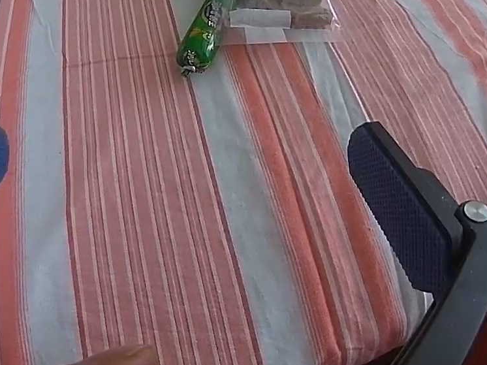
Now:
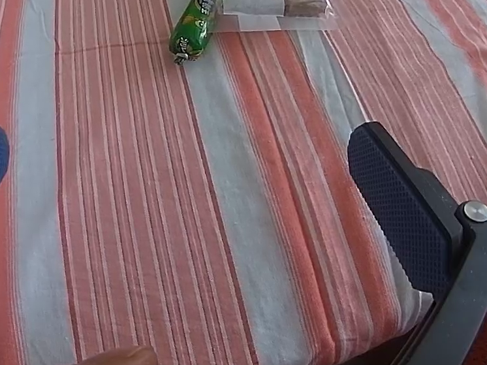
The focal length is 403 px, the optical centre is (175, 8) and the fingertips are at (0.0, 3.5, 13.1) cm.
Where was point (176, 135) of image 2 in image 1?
[183, 148]
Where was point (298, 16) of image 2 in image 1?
[303, 28]
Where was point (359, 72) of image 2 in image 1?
[364, 84]
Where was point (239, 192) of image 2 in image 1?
[245, 205]
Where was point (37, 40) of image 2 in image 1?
[44, 54]
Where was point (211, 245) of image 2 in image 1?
[219, 257]
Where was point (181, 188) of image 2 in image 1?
[189, 200]
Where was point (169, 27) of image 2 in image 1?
[176, 40]
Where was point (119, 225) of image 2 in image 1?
[127, 237]
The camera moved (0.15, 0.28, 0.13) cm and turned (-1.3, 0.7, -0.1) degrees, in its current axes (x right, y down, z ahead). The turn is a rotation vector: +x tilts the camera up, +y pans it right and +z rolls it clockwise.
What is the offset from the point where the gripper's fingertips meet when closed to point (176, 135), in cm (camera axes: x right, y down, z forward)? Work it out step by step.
Match in image 1: (183, 148)
Lens distortion: small
Corrected for the turn = (183, 148) rotated by (1.3, -0.7, 0.1) degrees = (178, 138)
Parallax in y = 138 - 135 = 3 px, too small to triangulate
Depth by eye: about 22.2 cm
Right of the camera: about 0.1 cm
Down from the camera: about 7.3 cm
Offset = (right, down, depth) - fingertips = (0.1, 7.3, 22.2) - (0.0, 3.5, 13.1) = (0.1, 3.8, 9.1) cm
Between the fingers? no
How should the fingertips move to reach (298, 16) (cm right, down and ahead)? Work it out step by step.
Match in image 1: (303, 28)
Lens distortion: small
Corrected for the turn = (303, 28) rotated by (1.3, -0.7, 0.1) degrees = (297, 19)
Parallax in y = 19 - 16 = 3 px, too small to triangulate
Depth by eye: about 27.2 cm
Right of the camera: about 8.6 cm
Down from the camera: about 0.6 cm
Offset = (right, down, depth) - fingertips = (8.6, 0.6, 27.2) - (0.0, 3.5, 13.1) = (8.6, -2.9, 14.1) cm
Between the fingers? no
